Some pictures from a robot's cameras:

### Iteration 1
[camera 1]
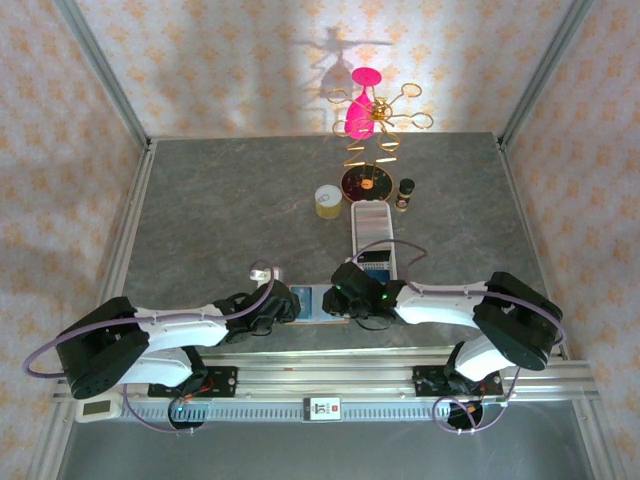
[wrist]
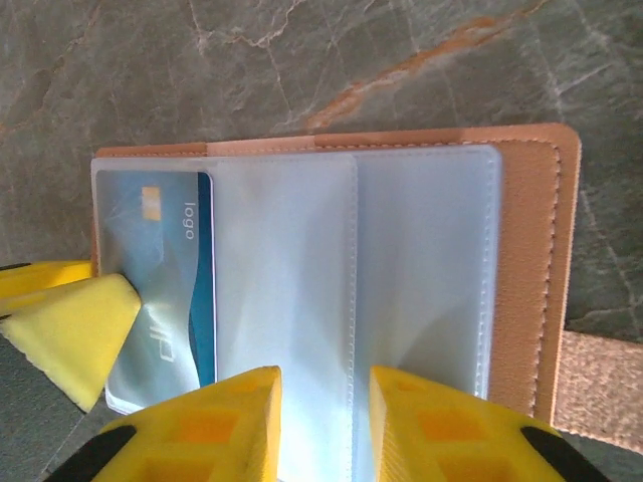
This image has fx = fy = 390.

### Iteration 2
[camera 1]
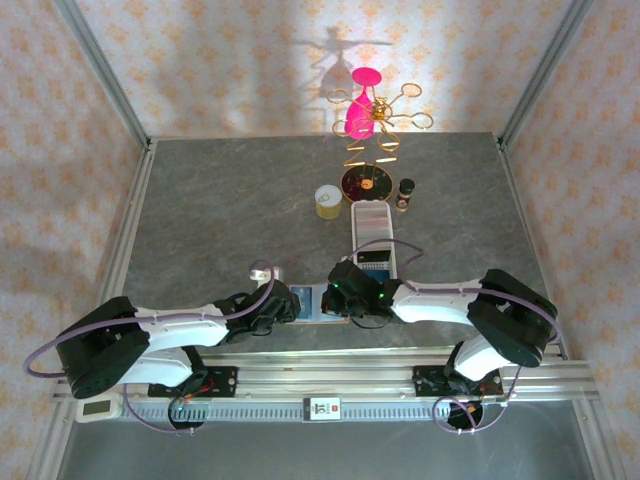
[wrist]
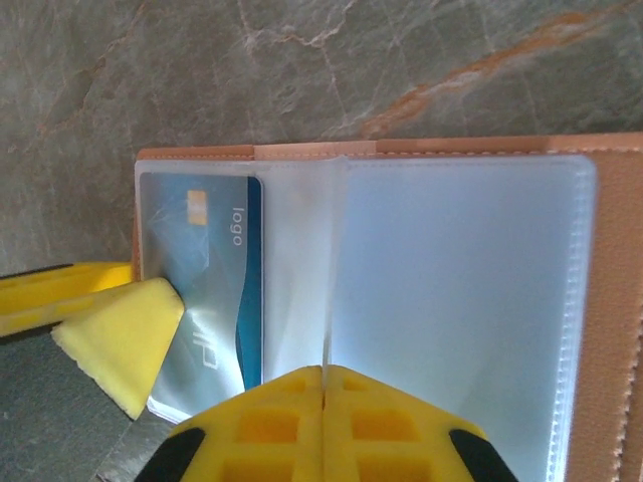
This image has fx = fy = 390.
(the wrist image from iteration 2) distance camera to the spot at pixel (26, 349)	3.8 inches

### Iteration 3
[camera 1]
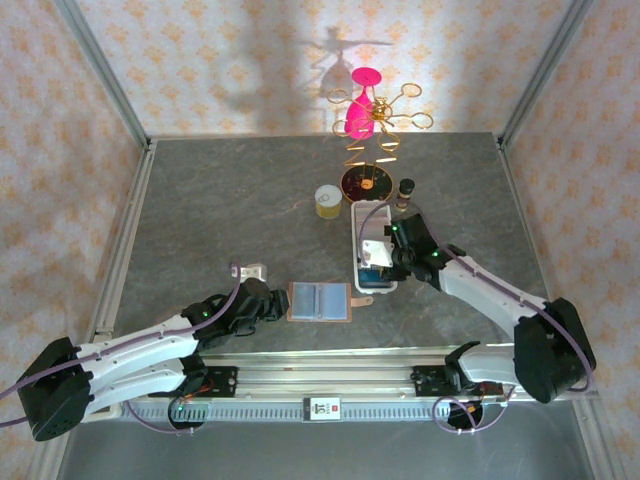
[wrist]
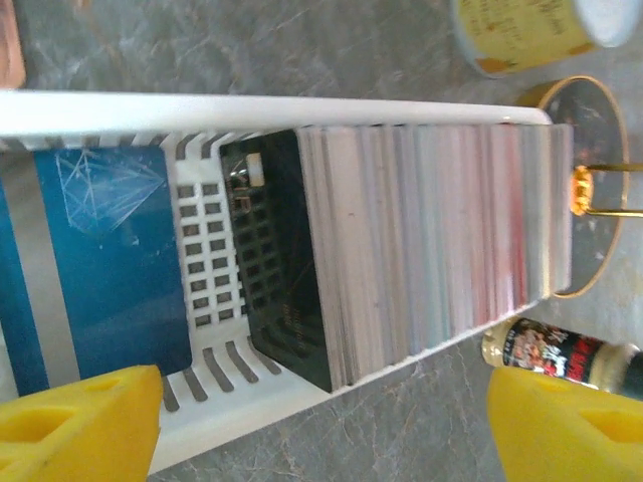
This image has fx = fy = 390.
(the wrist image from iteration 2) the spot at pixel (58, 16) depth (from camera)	7.1 inches
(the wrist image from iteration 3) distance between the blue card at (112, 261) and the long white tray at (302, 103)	3.3 inches
